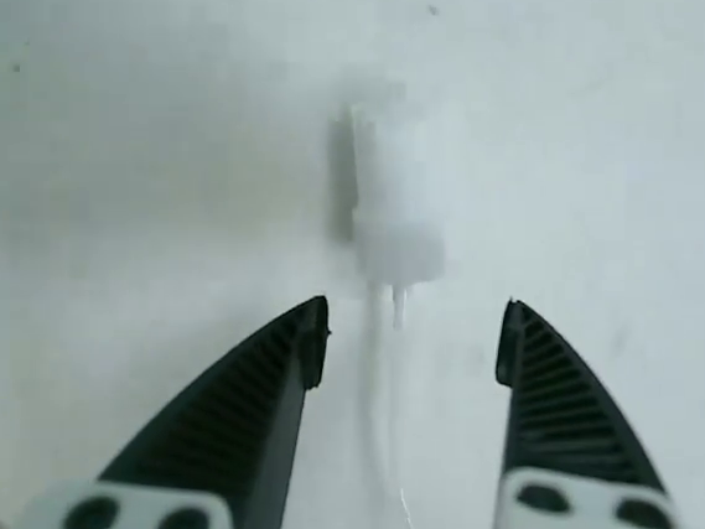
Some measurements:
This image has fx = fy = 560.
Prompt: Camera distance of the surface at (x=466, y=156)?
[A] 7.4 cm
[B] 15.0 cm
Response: B

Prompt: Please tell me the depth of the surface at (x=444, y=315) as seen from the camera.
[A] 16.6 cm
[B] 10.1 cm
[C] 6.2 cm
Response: A

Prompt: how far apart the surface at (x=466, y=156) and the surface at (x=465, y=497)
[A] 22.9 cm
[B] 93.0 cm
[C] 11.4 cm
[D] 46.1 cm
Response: C

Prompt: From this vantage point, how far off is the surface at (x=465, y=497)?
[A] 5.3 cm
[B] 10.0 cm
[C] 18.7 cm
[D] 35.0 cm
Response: C

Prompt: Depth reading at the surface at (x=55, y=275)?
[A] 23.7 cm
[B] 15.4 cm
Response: B

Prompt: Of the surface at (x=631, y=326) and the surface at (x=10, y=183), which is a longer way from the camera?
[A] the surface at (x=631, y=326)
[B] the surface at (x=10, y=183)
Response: A

